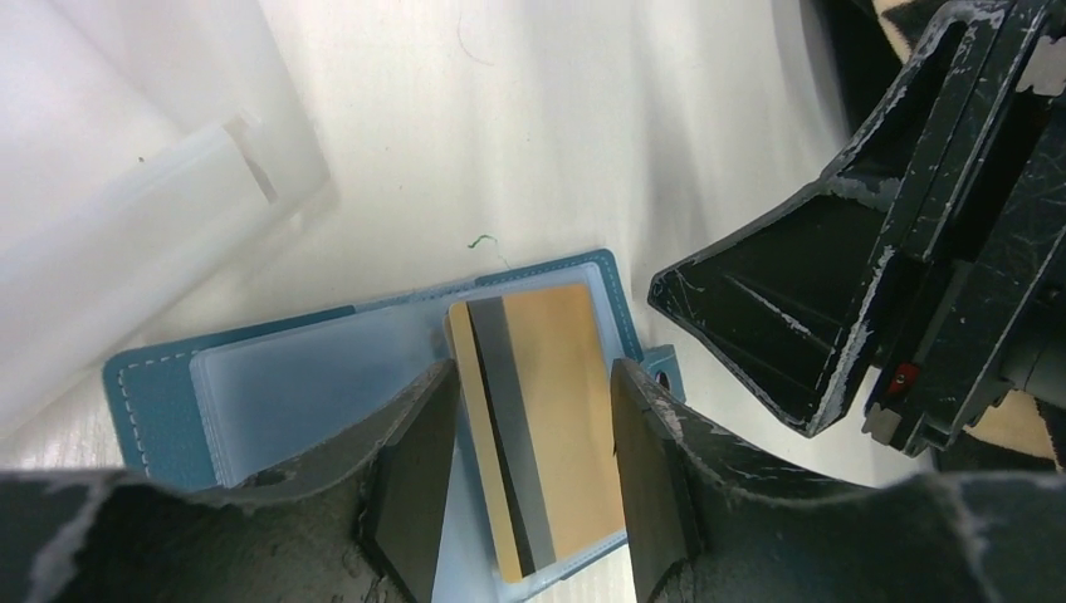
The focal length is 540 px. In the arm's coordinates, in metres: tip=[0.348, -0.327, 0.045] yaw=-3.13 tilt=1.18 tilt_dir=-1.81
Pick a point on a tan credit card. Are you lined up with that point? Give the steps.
Tan credit card: pixel (560, 402)
Spot straight below the gripper: (496, 377)
Offset right in the image ≈ 0.024 m
Offset up in the image ≈ -0.007 m
Image right, in the arm's axes = (cos(yaw), sin(yaw)) = (cos(-3.13), sin(-3.13)) = (-1.000, -0.012)
Image up, in the arm's axes = (-sin(yaw), cos(yaw)) = (0.012, -1.000)
Move = offset right × image right + offset up × image up = 0.024 × (-1.000, -0.012) + (-0.007) × (0.012, -1.000) = (-0.024, 0.007) m
New position = tip + move = (0.348, -0.327) + (-0.024, 0.007) = (0.324, -0.320) m
Distance to move = √((-0.024)² + 0.007²) = 0.025 m
Lined up (within 0.02 m)? 0.025 ≥ 0.02, so no
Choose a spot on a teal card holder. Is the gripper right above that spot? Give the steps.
Teal card holder: pixel (157, 396)
Spot straight below the gripper: (496, 377)
Offset right in the image ≈ -0.086 m
Offset up in the image ≈ -0.009 m
Image right, in the arm's axes = (cos(yaw), sin(yaw)) = (cos(-3.13), sin(-3.13)) = (-1.000, -0.012)
Image up, in the arm's axes = (-sin(yaw), cos(yaw)) = (0.012, -1.000)
Move = offset right × image right + offset up × image up = -0.086 × (-1.000, -0.012) + (-0.009) × (0.012, -1.000) = (0.086, 0.010) m
New position = tip + move = (0.348, -0.327) + (0.086, 0.010) = (0.434, -0.317) m
Distance to move = √(0.086² + 0.010²) = 0.087 m
Lined up (within 0.02 m)? 0.087 ≥ 0.02, so no
